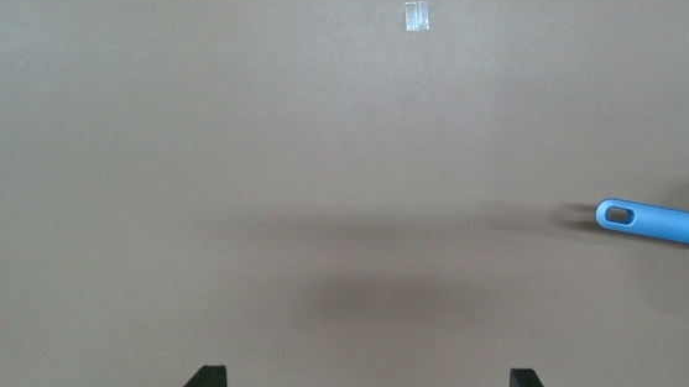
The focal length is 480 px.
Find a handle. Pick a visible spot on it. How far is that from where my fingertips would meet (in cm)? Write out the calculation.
Where the fingertips would meet: pixel (369, 376), depth ≈ 16.4 cm
Handle: pixel (668, 224), depth ≈ 45.2 cm
Forward = object depth - fingertip depth = 45.2 - 16.4 = 28.8 cm
Right of the fingertips ≈ 26.5 cm
Down from the fingertips ≈ -3.5 cm
Distance = sqrt(forward^2 + right^2 + down^2) = sqrt(28.8^2 + 26.5^2 + (-3.5)^2) = 39.3 cm
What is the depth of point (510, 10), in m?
0.52
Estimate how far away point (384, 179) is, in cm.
54.6
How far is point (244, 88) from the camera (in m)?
0.53
